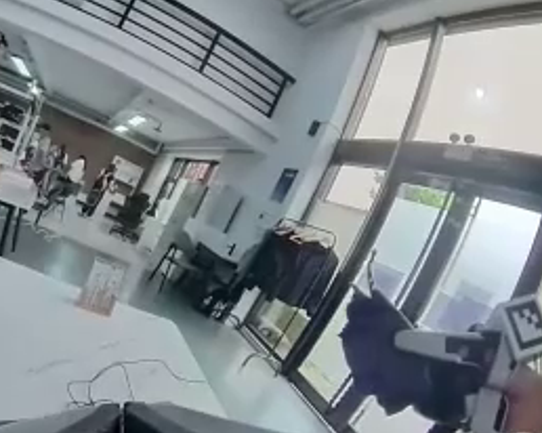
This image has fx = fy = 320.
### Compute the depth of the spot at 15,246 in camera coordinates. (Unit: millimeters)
The depth is 2257mm.

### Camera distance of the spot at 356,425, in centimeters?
The camera is 264.8cm from the spot at 356,425.

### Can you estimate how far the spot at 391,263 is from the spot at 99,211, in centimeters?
Just about 454.7cm.

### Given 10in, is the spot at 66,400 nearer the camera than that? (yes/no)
No

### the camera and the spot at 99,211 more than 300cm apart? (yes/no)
Yes

